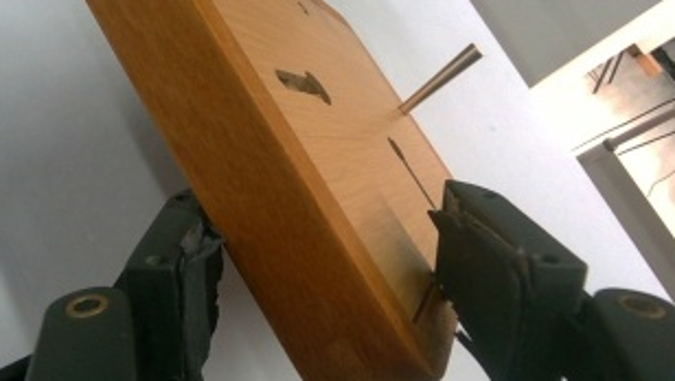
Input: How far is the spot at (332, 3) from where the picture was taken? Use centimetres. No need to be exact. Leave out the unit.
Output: 28
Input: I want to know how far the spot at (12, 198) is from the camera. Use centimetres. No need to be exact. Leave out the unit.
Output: 12
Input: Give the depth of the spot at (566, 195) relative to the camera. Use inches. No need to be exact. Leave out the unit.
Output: 15
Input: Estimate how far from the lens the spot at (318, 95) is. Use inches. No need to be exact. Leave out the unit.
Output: 4
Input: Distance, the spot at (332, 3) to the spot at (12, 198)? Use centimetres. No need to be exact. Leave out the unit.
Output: 21
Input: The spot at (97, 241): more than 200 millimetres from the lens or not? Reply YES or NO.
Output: NO.
